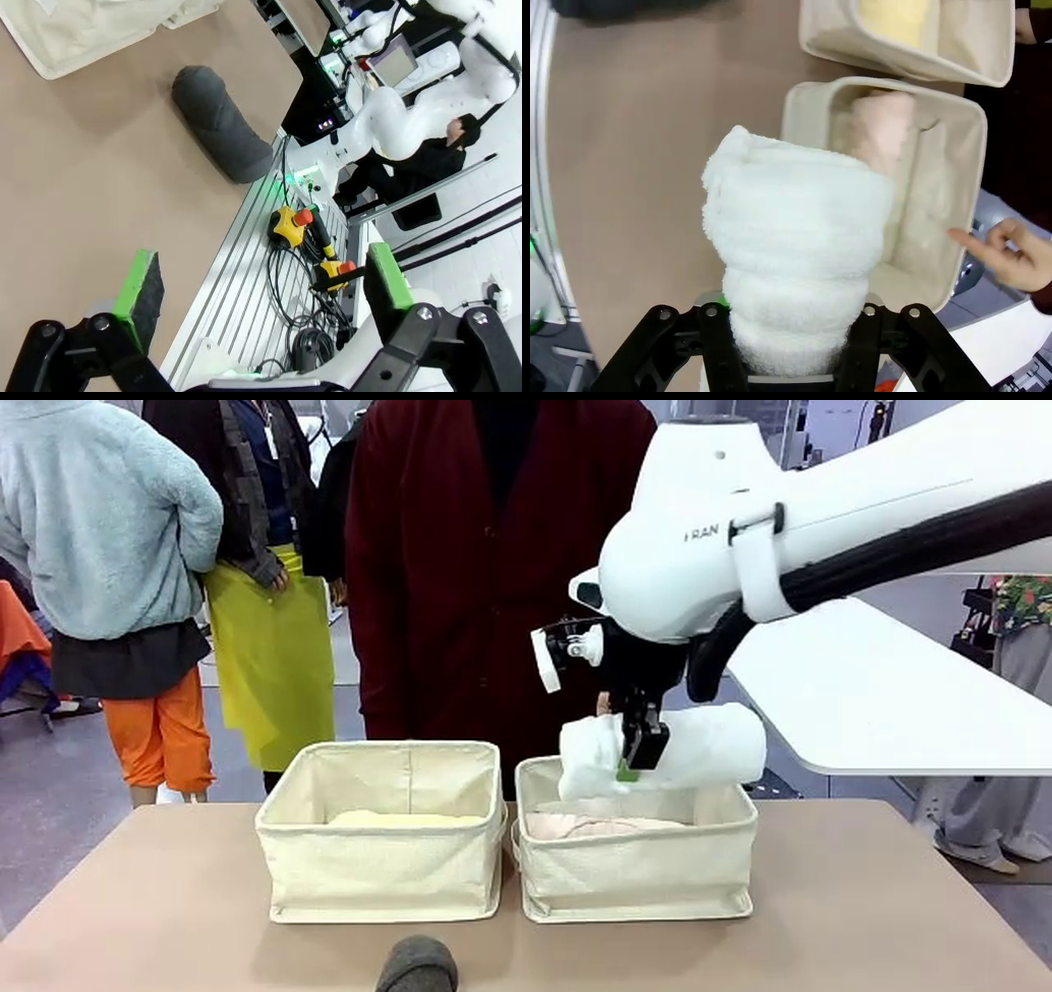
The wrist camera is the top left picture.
**Question:** Set the gripper width for the grey towel near (223,122): how wide is it? Reply in plain English.
**Answer:** Around 3.2 inches across.

**Question:** Whats the length of the grey towel near (223,122)
Reply in plain English.
**Answer:** Around 8.2 inches long.

